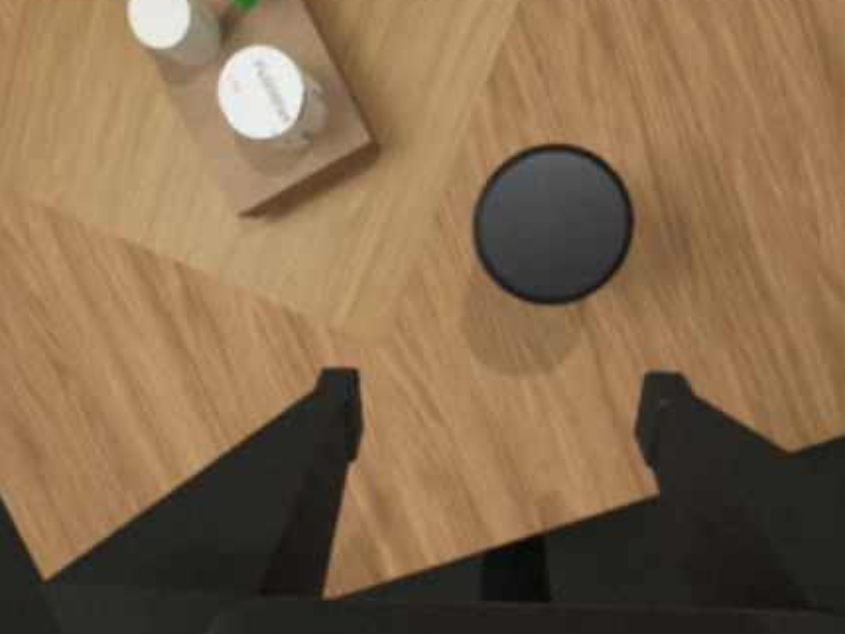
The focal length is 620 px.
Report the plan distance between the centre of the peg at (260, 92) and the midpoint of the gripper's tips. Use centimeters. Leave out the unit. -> 16.7
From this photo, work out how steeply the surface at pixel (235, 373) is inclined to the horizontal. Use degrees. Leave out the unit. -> 0
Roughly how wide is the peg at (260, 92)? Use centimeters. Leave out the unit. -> 4.3
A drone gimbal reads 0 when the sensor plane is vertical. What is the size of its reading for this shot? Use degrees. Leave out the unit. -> 79
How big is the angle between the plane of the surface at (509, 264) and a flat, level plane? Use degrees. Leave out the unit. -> 1
